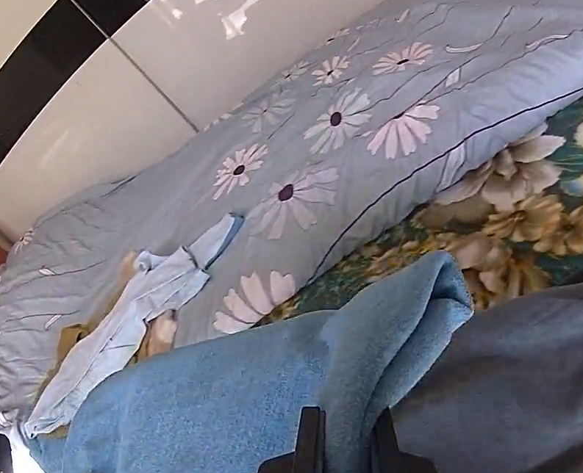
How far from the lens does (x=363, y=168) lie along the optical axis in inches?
24.83

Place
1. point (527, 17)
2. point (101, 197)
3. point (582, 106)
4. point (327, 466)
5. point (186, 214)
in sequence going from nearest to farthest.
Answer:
point (327, 466)
point (582, 106)
point (527, 17)
point (186, 214)
point (101, 197)

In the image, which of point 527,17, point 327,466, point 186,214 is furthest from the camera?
point 186,214

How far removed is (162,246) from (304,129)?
0.446m

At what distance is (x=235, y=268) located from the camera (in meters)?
0.705

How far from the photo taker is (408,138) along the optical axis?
609 millimetres

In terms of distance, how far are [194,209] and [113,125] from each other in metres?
0.975

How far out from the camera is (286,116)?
1107 mm

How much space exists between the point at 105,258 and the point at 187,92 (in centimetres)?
81.5

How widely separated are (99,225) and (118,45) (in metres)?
0.757

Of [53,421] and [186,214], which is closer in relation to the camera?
[53,421]

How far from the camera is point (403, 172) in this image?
1.931ft

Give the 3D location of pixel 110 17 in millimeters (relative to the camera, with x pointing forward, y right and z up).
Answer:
(1582, -745, 911)

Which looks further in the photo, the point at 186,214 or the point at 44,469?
the point at 186,214

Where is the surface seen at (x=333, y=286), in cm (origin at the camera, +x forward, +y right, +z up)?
(61.6, 5.7, -6.9)

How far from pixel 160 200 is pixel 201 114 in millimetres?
646

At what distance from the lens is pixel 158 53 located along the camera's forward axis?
169.5cm

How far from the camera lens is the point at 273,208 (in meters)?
0.753

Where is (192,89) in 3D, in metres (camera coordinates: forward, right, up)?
(1.799, -0.421, 0.621)

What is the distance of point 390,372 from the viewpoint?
115 millimetres

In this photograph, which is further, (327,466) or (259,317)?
(259,317)

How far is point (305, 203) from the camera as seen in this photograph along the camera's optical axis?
0.682m

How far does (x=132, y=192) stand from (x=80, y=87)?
0.579 m
